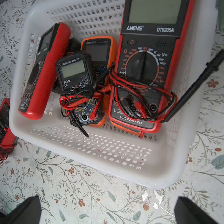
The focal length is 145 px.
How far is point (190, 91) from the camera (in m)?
0.158
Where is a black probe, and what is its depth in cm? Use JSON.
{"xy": [197, 82], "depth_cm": 15.1}
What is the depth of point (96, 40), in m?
0.308
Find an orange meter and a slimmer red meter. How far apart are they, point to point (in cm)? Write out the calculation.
Orange meter: pixel (98, 51), depth ~ 30.4 cm
Slimmer red meter: pixel (41, 73), depth ~ 28.1 cm
Gap across the image ~ 12.1 cm
Depth gap = 30.4 - 28.1 = 2.3 cm
Distance = sqrt(gap across the image**2 + depth gap**2) = sqrt(12.1**2 + 2.3**2) = 12.3 cm
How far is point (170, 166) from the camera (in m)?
0.176
